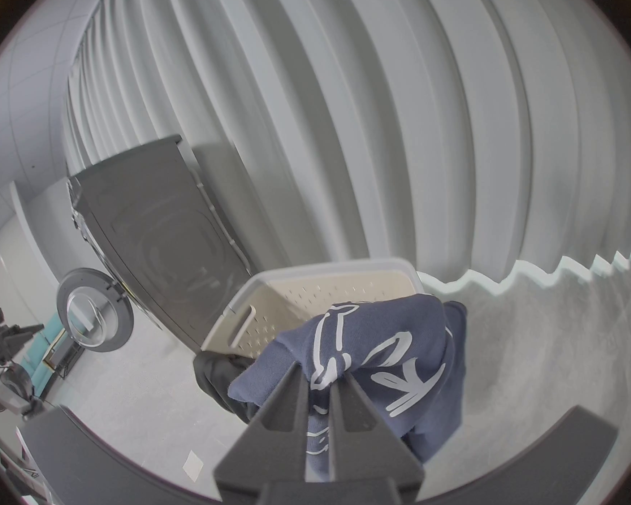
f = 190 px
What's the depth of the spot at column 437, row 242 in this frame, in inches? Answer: 22.0 inches
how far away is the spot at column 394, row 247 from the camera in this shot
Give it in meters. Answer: 0.603 meters
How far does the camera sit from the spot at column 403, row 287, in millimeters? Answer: 312 millimeters
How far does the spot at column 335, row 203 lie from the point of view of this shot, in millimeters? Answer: 599 millimeters
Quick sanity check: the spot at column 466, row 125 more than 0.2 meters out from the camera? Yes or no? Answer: yes
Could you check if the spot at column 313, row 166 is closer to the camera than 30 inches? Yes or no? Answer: yes
